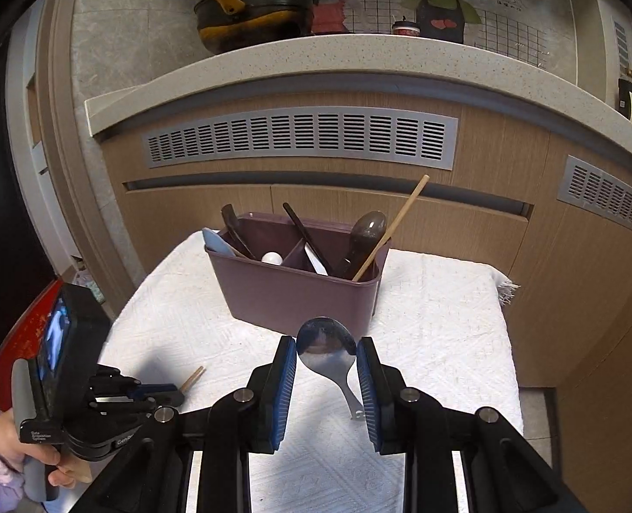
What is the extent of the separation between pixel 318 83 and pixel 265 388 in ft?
1.250

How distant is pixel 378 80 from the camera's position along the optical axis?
30.0 centimetres

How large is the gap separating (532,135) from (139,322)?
2.061 ft

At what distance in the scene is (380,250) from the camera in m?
0.258

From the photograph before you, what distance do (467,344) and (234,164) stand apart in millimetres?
451

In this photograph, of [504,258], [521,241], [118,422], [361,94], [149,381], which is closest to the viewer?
[118,422]

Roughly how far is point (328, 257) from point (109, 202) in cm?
65.7

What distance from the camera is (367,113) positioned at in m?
0.331

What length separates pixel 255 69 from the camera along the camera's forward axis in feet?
1.017

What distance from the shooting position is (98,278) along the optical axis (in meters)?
0.621

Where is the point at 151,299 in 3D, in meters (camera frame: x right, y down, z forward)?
(-0.256, 0.062, 0.356)

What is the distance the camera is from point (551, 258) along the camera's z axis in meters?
0.341

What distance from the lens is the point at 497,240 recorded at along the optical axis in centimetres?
36.8

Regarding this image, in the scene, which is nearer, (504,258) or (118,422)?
(118,422)

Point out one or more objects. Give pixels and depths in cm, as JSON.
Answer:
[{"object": "metal spoon", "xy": [325, 347], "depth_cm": 12.5}, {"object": "caddy", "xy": [293, 291], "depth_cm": 25.6}, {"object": "white textured cloth", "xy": [441, 328], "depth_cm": 29.4}]

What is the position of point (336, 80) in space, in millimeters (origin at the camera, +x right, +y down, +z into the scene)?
(26, -248, 316)

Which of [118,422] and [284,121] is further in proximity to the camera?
[284,121]

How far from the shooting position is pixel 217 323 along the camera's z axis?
1.055 feet
